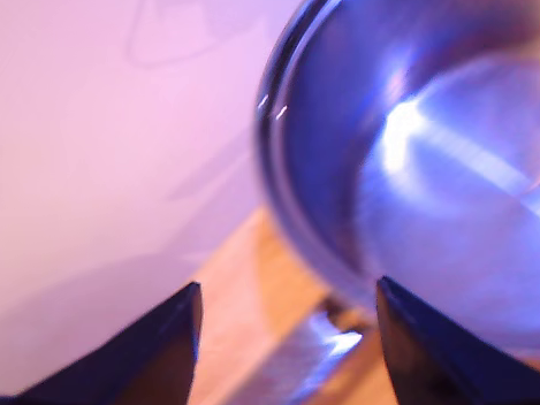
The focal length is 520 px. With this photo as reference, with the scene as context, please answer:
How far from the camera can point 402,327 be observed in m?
0.11

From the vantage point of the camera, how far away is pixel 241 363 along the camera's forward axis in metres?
0.35

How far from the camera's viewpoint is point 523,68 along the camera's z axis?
33.4cm

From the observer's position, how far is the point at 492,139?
338 mm

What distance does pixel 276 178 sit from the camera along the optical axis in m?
0.25

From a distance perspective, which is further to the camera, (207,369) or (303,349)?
(207,369)

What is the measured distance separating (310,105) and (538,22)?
0.497 feet

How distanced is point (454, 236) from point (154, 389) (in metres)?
0.27

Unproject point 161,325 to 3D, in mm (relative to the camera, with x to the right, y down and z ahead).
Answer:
(-22, 25, 106)

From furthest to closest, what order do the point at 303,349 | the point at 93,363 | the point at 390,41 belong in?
the point at 390,41 > the point at 303,349 > the point at 93,363

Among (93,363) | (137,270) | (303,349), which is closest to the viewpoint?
(93,363)

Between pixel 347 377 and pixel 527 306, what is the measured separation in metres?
0.11

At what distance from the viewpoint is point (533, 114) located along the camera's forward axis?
332mm

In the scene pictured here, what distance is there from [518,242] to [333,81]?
0.14m

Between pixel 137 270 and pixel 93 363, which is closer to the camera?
pixel 93 363

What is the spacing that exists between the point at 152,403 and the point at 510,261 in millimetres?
262

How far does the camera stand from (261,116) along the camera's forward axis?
0.855 ft

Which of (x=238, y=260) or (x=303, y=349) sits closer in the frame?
(x=303, y=349)

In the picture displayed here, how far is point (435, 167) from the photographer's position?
0.35m

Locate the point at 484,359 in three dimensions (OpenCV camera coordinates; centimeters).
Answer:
(3.7, 2.7, 9.0)

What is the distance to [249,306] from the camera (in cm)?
36.3

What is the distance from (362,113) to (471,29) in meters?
0.08

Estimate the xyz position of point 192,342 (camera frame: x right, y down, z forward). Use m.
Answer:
(-0.018, 0.033, 0.123)
